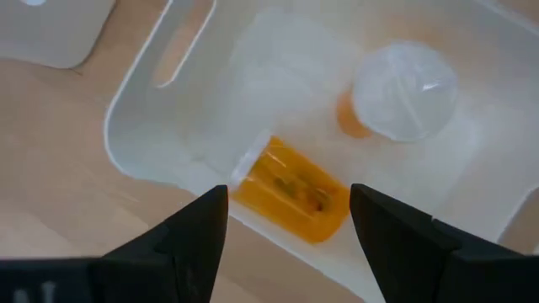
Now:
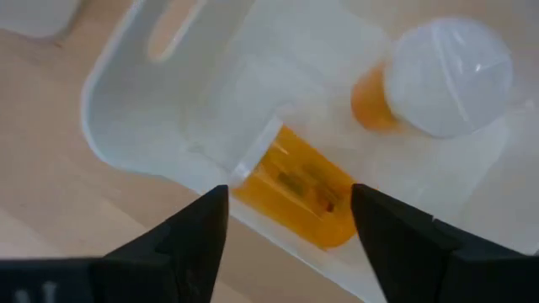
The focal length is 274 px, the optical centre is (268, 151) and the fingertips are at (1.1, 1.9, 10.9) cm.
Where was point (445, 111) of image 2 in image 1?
[402, 122]
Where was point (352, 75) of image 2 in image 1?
[335, 87]
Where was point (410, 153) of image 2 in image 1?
[392, 156]
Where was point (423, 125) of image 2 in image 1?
[387, 133]
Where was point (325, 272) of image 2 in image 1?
[315, 264]
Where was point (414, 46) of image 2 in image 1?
[373, 68]
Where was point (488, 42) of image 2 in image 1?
[434, 64]
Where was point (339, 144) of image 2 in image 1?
[325, 150]
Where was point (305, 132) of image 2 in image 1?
[293, 141]
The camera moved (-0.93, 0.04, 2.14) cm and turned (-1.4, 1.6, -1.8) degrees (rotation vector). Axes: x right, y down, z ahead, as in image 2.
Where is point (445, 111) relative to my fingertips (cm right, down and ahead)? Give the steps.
Same point in image 1: (402, 122)
Lens distortion: small
Corrected for the turn = (402, 122) rotated by (1.4, -1.6, 1.8) degrees = (394, 120)
Shift in x = 394 − 445 = -51 px
Pixels from centre = 394 − 268 = 126 px
Depth = (focal length × move right − pixels from centre × move ahead) ÷ shift = (274 × (-0.93) − 126 × 2.14) ÷ (-51) = (-254.82 − 269.64) ÷ (-51) = -524.46 ÷ (-51) = 10.3 cm
Right of the camera = (x − centre x) × depth ÷ focal length = (445 − 268) × 10.3 ÷ 274 = 6.7 cm
Down from the camera = (y − centre y) × depth ÷ focal length = (111 − 151) × 10.3 ÷ 274 = -1.5 cm
Offset = (right, down, depth) − fingertips = (6.7, -1.5, 10.3) − (1.1, 1.9, 10.9) = (5.6, -3.4, -0.6) cm
Between the fingers? no
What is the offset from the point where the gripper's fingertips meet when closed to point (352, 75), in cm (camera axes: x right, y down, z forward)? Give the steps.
Same point in image 1: (335, 87)
Lens distortion: small
Corrected for the turn = (335, 87) rotated by (1.4, -1.6, 1.8) degrees = (329, 82)
Shift in x = 329 − 352 = -23 px
Pixels from centre = 329 − 268 = 61 px
Depth = (focal length × move right − pixels from centre × move ahead) ÷ shift = (274 × (-0.93) − 61 × 2.14) ÷ (-23) = (-254.82 − 130.54) ÷ (-23) = -385.36 ÷ (-23) = 16.8 cm
Right of the camera = (x − centre x) × depth ÷ focal length = (352 − 268) × 16.8 ÷ 274 = 5.2 cm
Down from the camera = (y − centre y) × depth ÷ focal length = (75 − 151) × 16.8 ÷ 274 = -4.7 cm
Offset = (right, down, depth) − fingertips = (5.2, -4.7, 16.8) − (1.1, 1.9, 10.9) = (4.1, -6.6, 5.9) cm
Between the fingers? no
